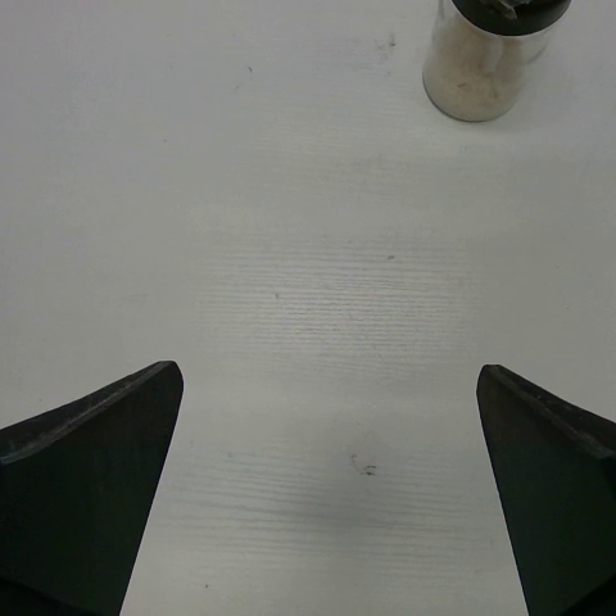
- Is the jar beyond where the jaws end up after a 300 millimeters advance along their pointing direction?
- no
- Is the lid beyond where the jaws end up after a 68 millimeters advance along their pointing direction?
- yes
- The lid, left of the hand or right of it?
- right
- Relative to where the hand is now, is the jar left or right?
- right
